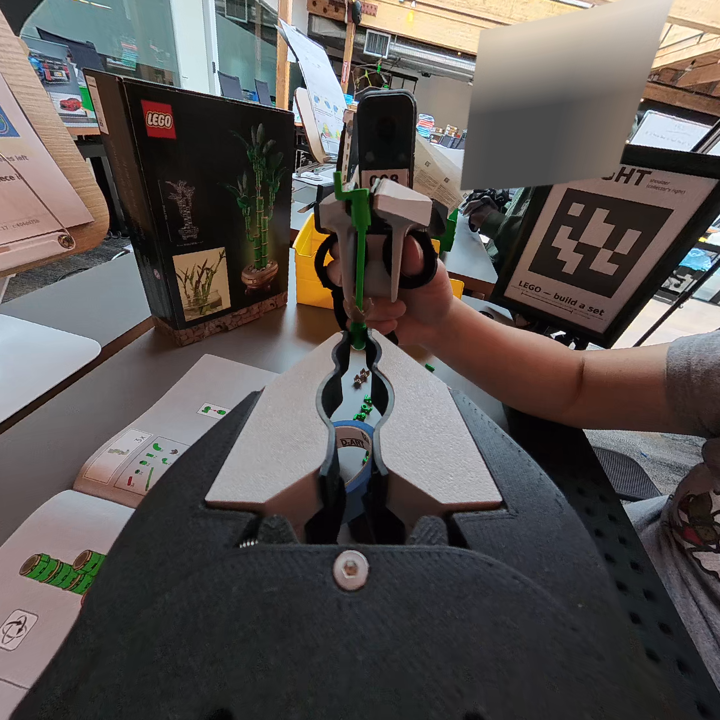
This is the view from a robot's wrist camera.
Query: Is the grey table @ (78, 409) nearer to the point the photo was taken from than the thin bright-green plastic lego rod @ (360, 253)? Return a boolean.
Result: false
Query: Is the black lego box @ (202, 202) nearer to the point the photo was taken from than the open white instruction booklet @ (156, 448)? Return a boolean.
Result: false
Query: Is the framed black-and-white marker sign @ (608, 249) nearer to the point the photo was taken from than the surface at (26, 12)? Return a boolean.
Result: true
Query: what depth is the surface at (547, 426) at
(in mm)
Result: 379 millimeters
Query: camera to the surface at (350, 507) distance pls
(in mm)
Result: 223 millimeters
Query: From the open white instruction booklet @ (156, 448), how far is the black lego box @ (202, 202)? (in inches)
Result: 10.1 inches
